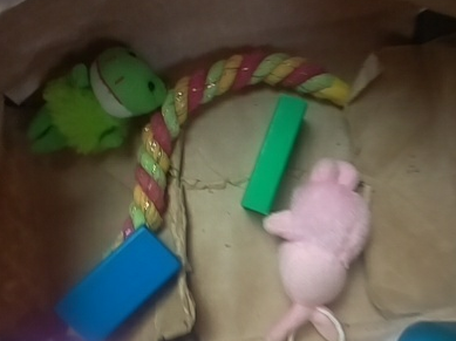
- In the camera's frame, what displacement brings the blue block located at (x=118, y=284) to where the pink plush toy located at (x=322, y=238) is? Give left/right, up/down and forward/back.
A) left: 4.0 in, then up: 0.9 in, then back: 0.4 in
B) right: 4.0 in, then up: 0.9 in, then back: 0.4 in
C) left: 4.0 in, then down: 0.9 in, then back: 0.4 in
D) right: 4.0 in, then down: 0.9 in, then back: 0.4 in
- B
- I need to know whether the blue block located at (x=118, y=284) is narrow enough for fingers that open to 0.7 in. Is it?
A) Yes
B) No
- B
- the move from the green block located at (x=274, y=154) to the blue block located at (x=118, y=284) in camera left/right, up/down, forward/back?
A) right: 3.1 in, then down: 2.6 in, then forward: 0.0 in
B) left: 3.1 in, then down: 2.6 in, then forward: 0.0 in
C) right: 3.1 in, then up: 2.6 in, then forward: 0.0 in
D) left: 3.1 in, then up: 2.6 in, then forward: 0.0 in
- B
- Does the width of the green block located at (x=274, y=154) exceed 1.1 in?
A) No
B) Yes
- A
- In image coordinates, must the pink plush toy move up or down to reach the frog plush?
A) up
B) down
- A
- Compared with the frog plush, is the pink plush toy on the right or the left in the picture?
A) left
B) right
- B
